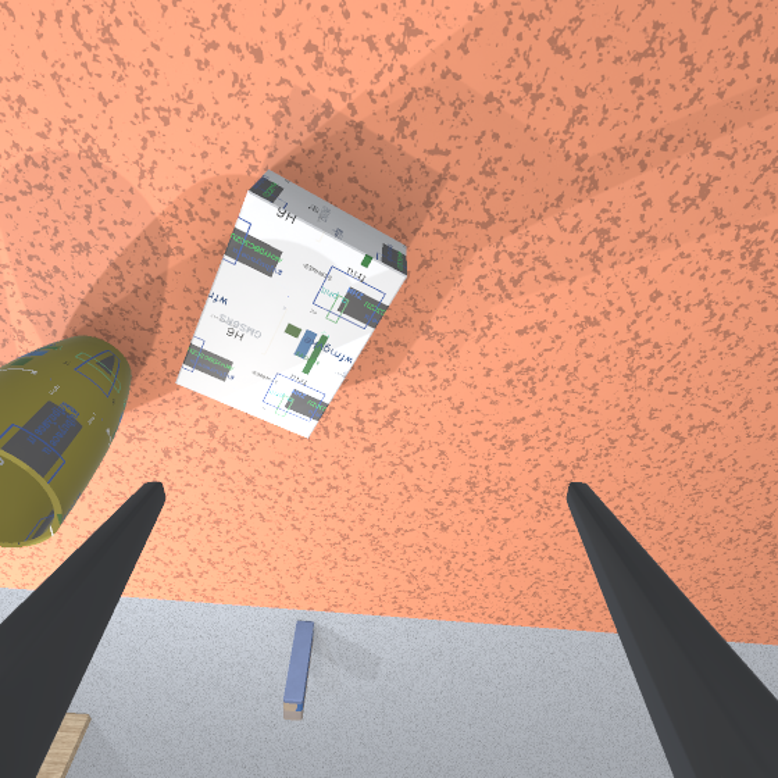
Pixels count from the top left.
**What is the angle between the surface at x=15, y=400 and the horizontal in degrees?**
88

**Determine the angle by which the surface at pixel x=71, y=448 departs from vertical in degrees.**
1

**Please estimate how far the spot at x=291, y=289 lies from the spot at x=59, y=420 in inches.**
4.9

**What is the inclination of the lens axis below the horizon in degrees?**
55

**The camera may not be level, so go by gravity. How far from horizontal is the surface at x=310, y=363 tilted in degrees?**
0

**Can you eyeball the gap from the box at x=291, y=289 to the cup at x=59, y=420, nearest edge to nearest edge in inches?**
1.5

